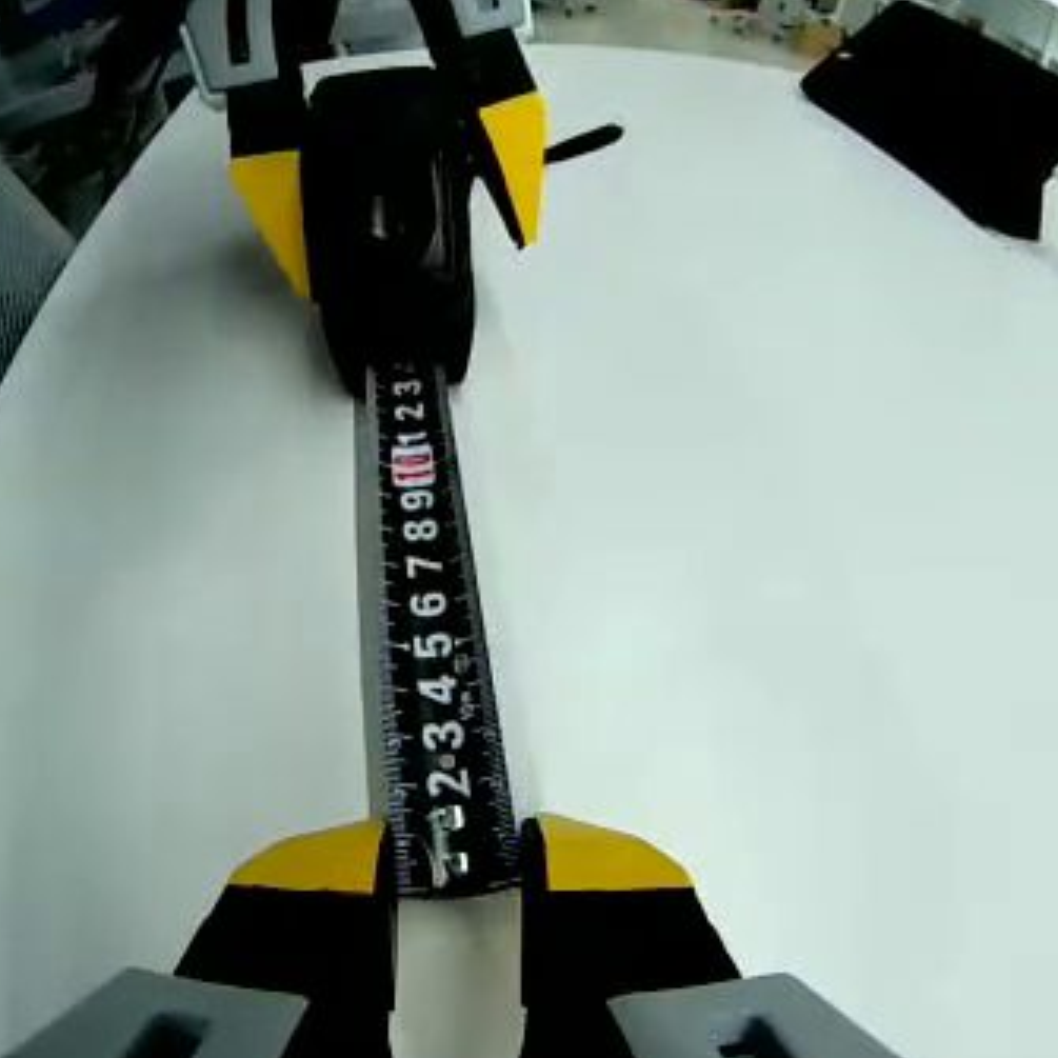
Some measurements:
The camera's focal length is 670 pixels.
[INFO] the tape measure at pixel [450, 813] distance from viewpoint: 0.114 m
[INFO] the tape measure at pixel [450, 813] width across: 0.024 m
